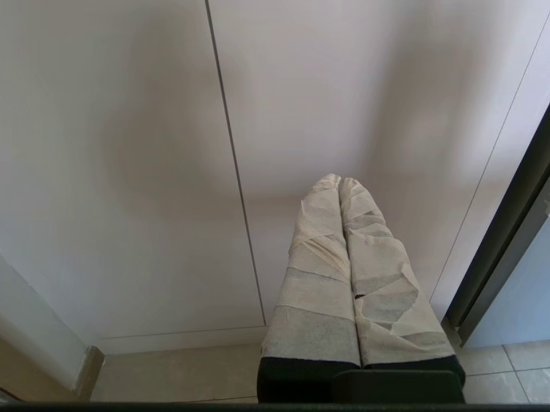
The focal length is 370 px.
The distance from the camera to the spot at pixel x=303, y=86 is 55 centimetres.
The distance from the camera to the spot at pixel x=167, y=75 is 53 centimetres.
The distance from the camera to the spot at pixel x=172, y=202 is 70 centimetres.
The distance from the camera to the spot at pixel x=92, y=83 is 54 centimetres.
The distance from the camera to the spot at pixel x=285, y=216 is 74 centimetres.
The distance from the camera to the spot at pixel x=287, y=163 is 65 centimetres.
